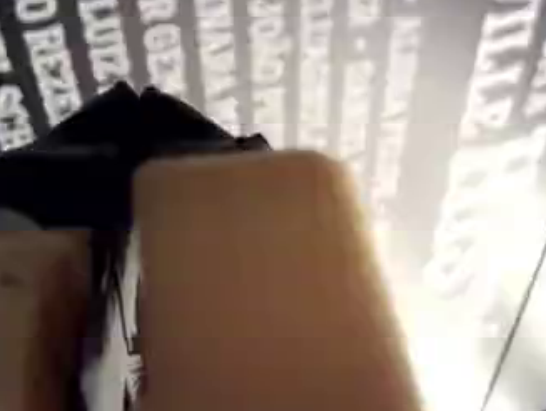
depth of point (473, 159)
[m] Roughly 0.923 meters.
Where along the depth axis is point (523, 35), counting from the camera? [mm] Roughly 806 millimeters.
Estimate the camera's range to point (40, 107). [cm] Roughly 69.1 centimeters.
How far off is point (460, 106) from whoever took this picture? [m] Roughly 0.856 meters.
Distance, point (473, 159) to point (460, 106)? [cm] Roughly 8.7 centimeters.
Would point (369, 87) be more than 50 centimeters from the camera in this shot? Yes.
